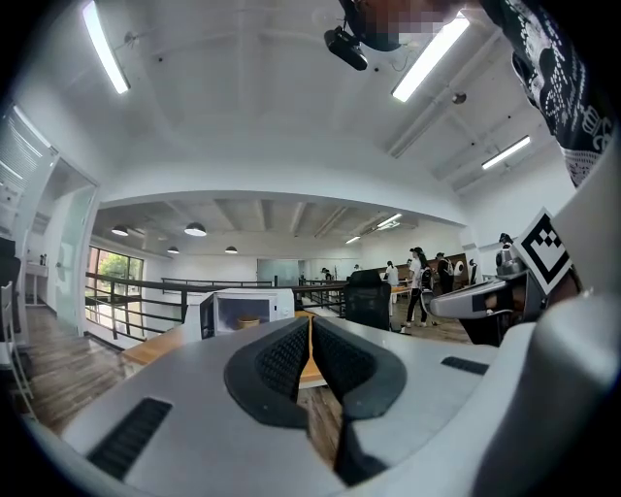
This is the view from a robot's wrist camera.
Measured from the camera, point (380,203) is 215.3cm away.
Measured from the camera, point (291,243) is 633.0cm away.
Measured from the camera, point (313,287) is 163.1cm away.
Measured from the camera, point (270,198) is 188.1cm away.
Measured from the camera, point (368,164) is 233.1cm away.
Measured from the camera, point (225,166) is 169.7cm away.
